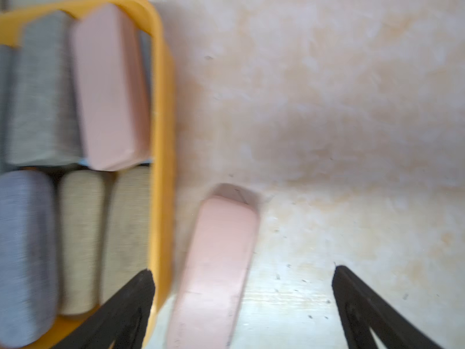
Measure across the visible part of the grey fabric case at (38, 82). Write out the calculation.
Real size ≈ 16.6 cm
Opposite edges: (35, 20), (44, 165)
Size in the image = sqrt((44 - 35)^2 + (165 - 20)^2) = 145 px
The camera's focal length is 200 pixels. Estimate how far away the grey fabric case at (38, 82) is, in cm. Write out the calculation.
Distance from the camera = focal length * real size / size in the image = 200 * 16.6 / 145 = 22.9 cm
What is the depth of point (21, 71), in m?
0.228
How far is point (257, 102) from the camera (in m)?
0.264
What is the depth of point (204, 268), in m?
0.214
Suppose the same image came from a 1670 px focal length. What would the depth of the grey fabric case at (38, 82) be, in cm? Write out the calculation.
Distance from the camera = focal length * real size / size in the image = 1670 * 16.6 / 145 = 191.2 cm
